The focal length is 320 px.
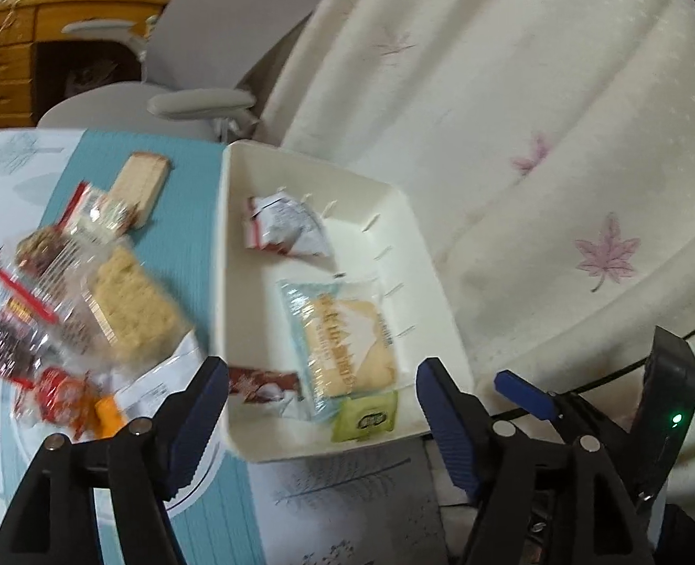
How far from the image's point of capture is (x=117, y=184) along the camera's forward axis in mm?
293

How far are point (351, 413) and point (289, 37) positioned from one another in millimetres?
689

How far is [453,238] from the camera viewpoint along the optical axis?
33.9 centimetres

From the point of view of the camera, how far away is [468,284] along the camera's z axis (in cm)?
31.9

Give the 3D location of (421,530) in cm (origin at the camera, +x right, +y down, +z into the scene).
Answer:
(8.9, 27.4, 27.5)

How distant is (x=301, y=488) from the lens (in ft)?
0.816

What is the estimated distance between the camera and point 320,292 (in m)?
0.343

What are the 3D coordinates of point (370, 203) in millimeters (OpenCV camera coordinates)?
(33, -111, 446)

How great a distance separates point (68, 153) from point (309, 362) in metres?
0.414

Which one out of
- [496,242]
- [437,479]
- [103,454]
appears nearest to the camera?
[103,454]

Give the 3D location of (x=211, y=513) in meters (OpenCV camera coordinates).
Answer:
(-0.106, 0.191, 0.198)

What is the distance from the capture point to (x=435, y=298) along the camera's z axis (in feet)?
1.181

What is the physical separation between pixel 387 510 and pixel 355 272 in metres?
0.296

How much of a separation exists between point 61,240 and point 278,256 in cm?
25.0

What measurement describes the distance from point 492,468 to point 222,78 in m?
0.791

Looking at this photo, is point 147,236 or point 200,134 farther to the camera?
point 200,134

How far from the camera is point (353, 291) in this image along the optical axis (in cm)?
35.8

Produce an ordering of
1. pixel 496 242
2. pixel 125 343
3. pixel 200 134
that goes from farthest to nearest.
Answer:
pixel 200 134 → pixel 496 242 → pixel 125 343

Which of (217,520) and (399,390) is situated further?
(399,390)

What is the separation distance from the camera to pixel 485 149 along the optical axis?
1.003ft

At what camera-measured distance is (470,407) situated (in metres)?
0.086

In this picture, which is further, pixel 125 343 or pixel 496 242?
pixel 496 242

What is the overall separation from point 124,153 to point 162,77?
59.2cm
